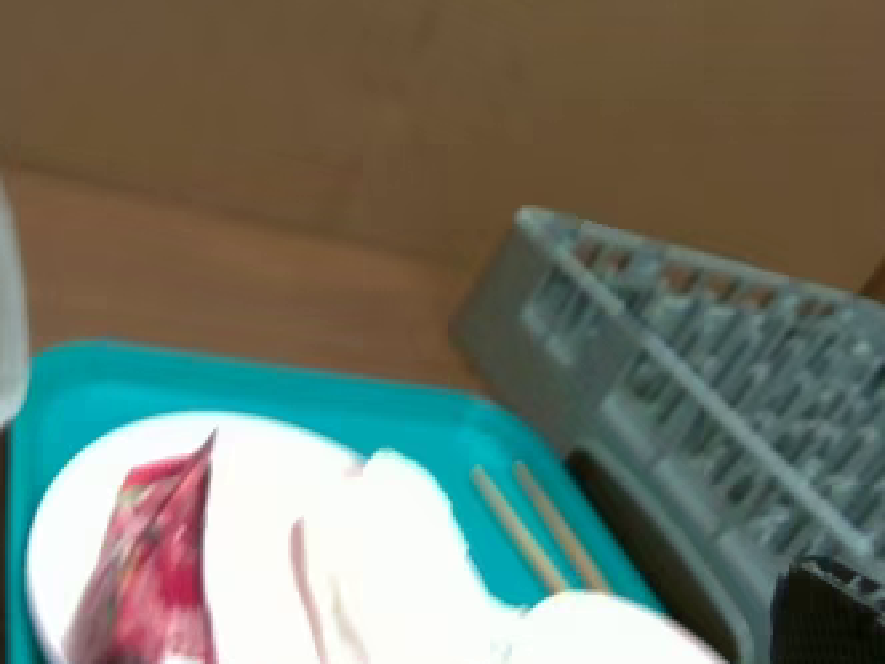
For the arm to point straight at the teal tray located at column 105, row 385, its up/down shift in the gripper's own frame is 156 mm down.
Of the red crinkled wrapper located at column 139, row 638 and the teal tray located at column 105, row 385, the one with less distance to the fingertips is the red crinkled wrapper.
